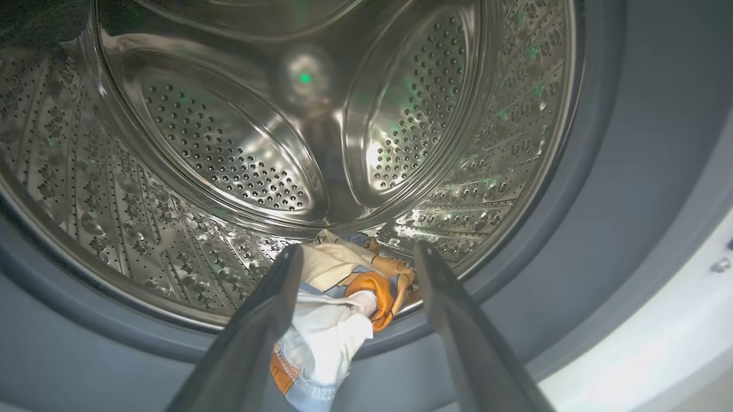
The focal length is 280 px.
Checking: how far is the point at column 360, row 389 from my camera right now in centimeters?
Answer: 19.2 cm.
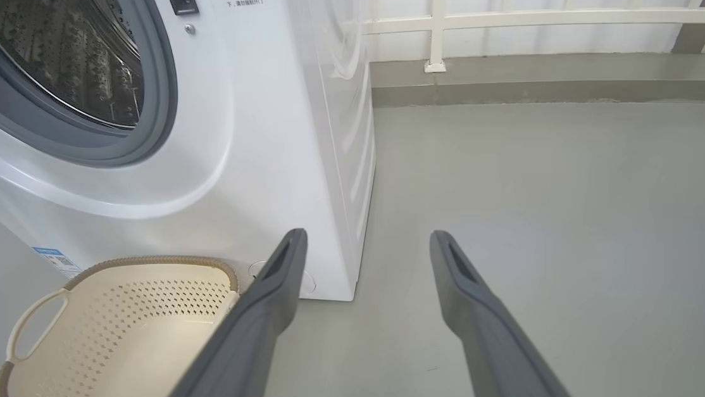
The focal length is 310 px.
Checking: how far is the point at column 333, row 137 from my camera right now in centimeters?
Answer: 35.2 cm.
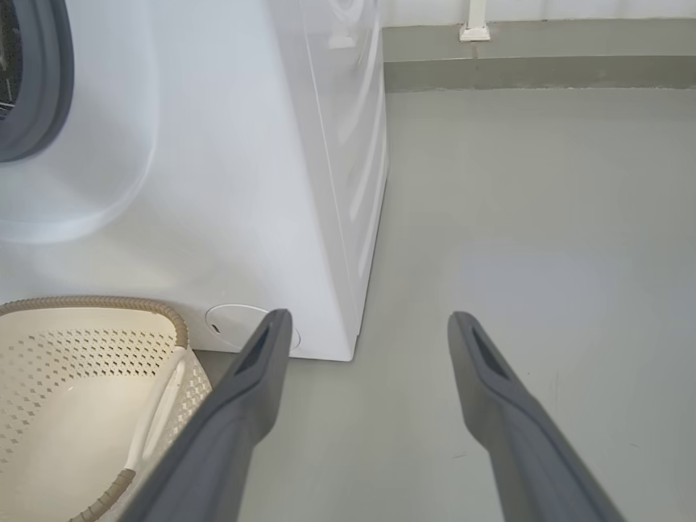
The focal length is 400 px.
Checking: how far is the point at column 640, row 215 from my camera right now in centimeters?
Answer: 56.6 cm.
